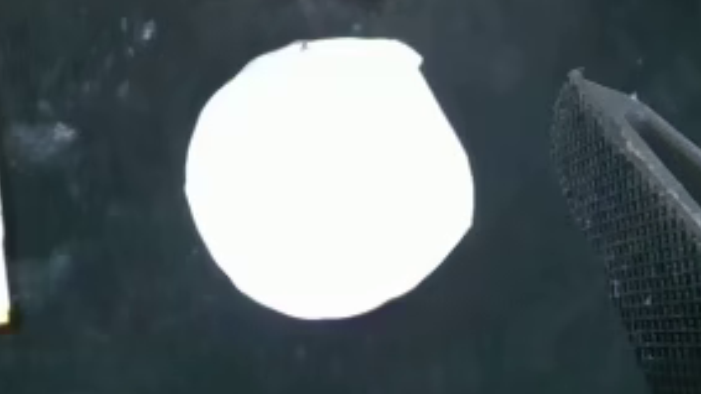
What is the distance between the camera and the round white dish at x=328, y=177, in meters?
0.291
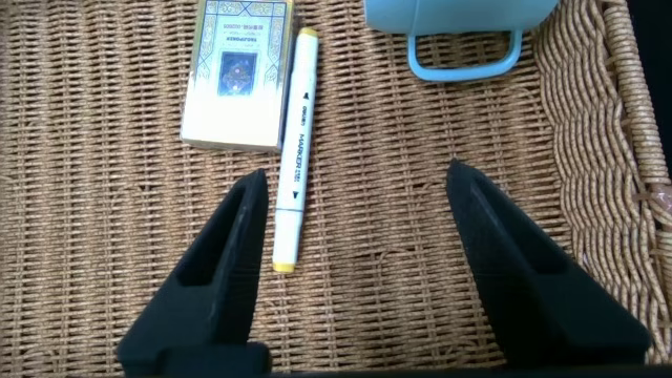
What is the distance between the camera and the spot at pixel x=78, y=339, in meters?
0.216
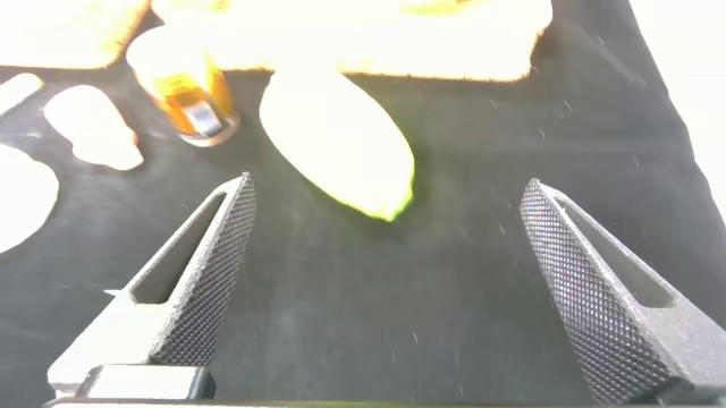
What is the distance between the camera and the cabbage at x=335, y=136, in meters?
0.301
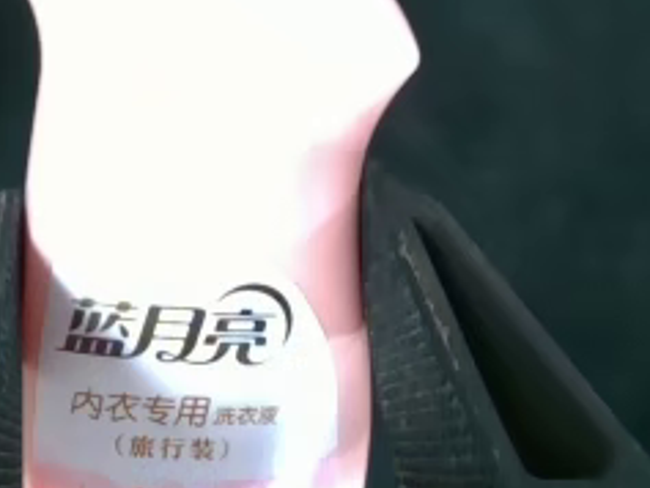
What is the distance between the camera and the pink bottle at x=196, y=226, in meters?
0.105
